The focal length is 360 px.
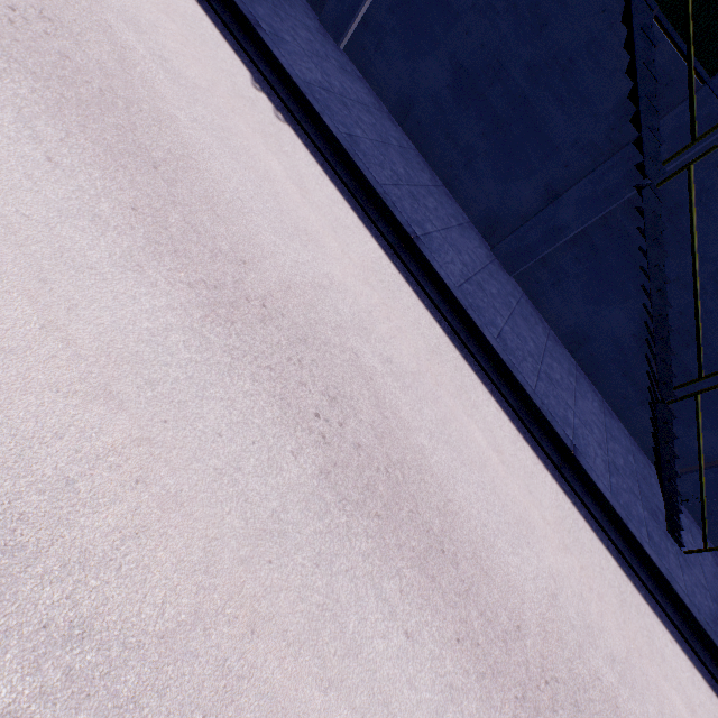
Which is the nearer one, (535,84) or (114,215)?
(114,215)

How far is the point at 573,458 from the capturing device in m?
6.71

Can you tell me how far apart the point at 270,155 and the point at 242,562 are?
17.5ft

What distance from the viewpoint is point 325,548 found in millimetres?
2941

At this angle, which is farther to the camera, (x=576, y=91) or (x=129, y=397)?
(x=576, y=91)

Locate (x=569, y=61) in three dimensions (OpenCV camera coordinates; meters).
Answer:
(4.66, -6.61, 7.96)

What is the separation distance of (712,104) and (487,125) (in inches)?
171

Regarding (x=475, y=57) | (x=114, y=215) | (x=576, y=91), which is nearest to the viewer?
(x=114, y=215)

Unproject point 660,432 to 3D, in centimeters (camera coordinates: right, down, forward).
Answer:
(625, 153, 745)

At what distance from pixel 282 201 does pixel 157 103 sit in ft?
5.66

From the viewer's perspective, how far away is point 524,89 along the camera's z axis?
27.9 ft

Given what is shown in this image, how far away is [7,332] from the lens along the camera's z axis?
2.26 metres

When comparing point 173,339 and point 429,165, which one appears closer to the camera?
point 173,339

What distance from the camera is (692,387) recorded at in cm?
907

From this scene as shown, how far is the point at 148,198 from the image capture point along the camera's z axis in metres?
3.50

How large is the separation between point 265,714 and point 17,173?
4.20m

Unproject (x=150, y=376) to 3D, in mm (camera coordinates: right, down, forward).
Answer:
(-1565, 131, 2699)

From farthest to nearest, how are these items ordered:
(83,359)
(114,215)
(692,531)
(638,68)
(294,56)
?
(692,531) → (294,56) → (638,68) → (114,215) → (83,359)

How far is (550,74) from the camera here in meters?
8.20

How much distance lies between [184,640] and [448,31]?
12.2m

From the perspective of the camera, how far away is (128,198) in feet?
11.0

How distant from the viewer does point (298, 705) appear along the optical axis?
7.57 ft

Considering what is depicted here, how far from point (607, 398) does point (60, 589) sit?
11.9 metres
